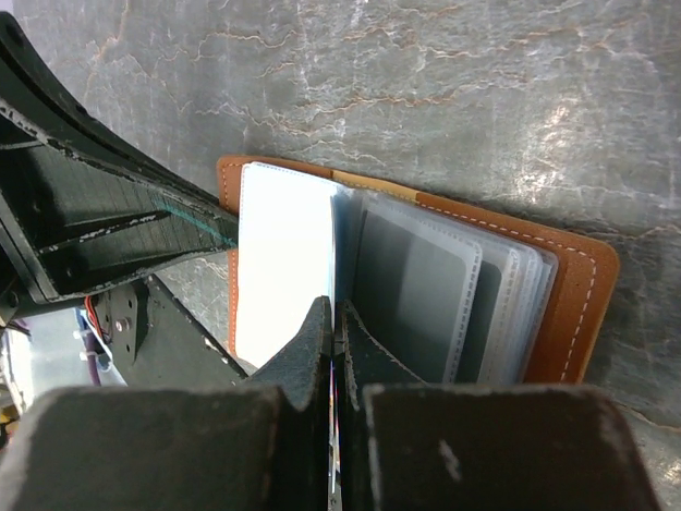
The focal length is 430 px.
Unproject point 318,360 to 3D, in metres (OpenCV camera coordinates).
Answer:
(-0.005, 0.022, 0.091)

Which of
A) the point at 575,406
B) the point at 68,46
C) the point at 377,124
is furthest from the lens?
the point at 68,46

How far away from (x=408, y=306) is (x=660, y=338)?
6.4 cm

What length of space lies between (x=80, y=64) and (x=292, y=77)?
0.817 feet

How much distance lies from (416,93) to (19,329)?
2.334 feet

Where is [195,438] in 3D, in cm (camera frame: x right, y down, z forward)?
(-1.1, 1.4, 3.2)

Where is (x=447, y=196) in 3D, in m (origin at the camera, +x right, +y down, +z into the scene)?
(0.033, -0.018, 0.133)

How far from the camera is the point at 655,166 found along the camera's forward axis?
96mm

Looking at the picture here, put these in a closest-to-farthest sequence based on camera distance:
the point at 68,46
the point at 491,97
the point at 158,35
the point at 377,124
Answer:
1. the point at 491,97
2. the point at 377,124
3. the point at 158,35
4. the point at 68,46

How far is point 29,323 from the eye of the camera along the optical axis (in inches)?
23.18

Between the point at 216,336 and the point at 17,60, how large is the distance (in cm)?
15.6

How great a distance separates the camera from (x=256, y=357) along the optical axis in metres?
0.21

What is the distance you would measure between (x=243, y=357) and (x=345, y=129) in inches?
4.89

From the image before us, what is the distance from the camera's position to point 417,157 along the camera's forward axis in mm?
138

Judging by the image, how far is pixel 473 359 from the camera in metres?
0.12

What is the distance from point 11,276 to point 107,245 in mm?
35

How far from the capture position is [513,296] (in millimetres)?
105

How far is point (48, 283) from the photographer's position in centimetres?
16.5

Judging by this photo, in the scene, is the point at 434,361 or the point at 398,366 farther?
the point at 434,361

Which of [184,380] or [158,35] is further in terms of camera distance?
[184,380]

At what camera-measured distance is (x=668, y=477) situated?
104 mm

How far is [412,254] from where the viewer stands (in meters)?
0.13

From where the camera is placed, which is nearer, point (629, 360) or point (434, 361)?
point (629, 360)
